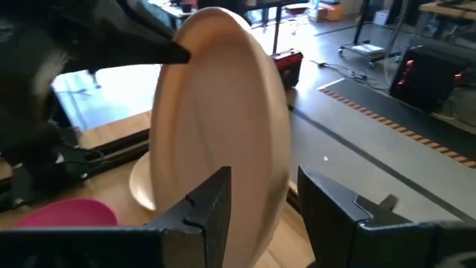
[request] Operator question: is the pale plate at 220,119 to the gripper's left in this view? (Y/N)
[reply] Y
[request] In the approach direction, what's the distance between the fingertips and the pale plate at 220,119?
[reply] roughly 0.080 m
